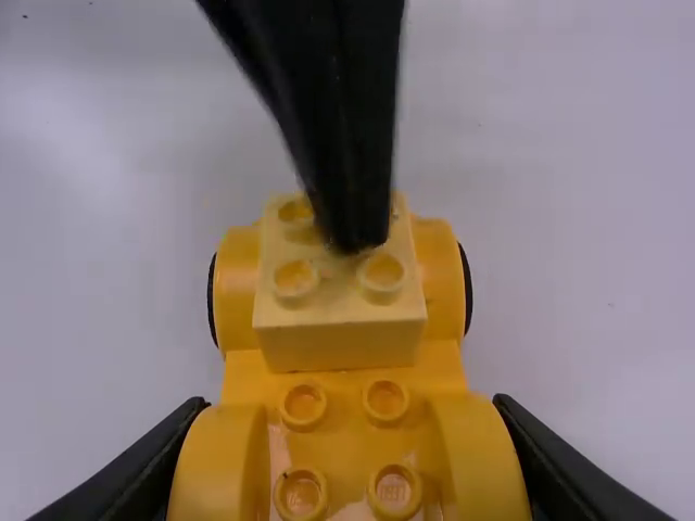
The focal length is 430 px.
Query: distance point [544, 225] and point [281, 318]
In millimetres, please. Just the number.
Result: 102
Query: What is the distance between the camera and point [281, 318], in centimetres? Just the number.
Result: 7.8
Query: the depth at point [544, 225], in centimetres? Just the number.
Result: 14.1
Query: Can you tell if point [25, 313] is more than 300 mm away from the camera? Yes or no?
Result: No
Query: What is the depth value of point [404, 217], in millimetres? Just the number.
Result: 92
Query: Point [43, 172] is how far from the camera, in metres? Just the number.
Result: 0.165
